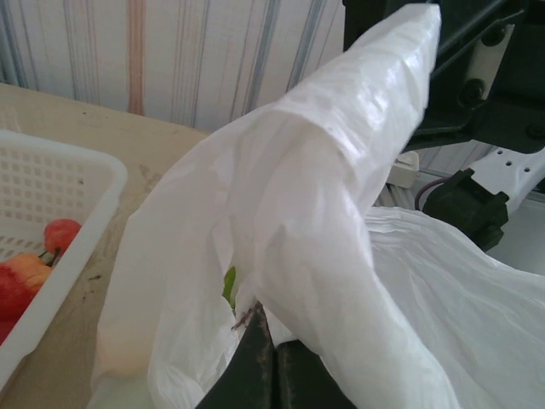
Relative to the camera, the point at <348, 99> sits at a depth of 8 cm.
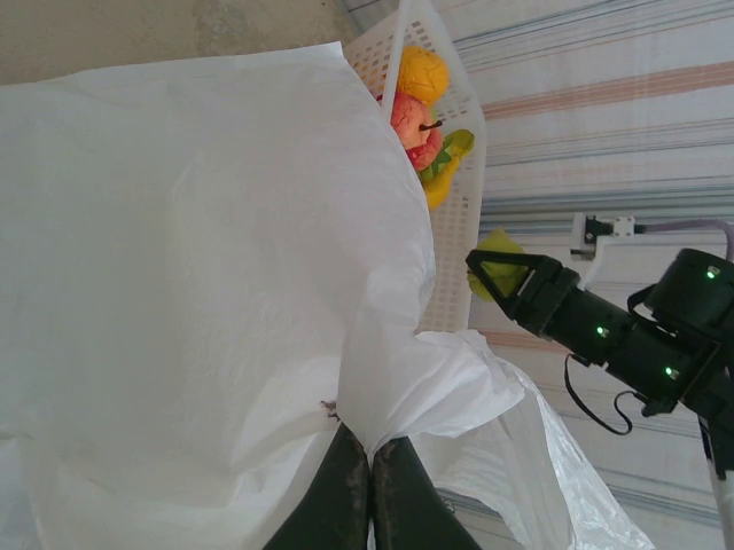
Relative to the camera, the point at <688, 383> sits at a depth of 35 cm.
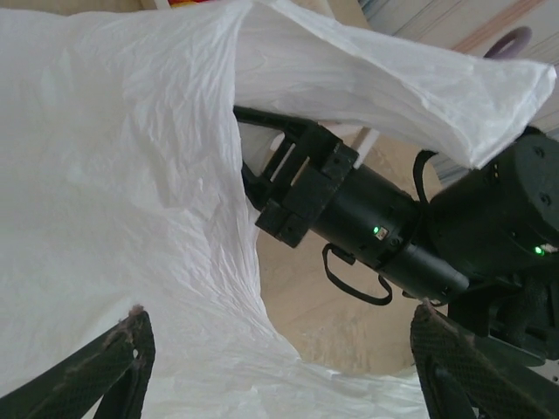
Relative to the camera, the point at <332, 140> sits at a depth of 19 cm.
